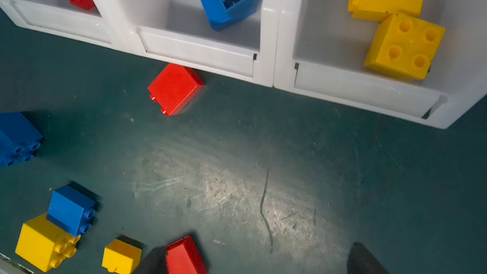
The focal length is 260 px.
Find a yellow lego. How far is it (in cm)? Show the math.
Position in the image: (46, 244)
Edge pixels: (22, 228), (67, 257)
Span in the image = sqrt((67 - 22)**2 + (257 - 228)**2) = 54 px
Physical span ~ 5.0 cm
Distance from the camera = focal length * physical span / span in the image = 260 * 5.0 / 54 = 24.1 cm
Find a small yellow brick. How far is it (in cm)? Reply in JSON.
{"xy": [123, 256], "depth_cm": 25.0}
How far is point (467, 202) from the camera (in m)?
0.202
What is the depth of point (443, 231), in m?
0.207
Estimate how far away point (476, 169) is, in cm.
19.9
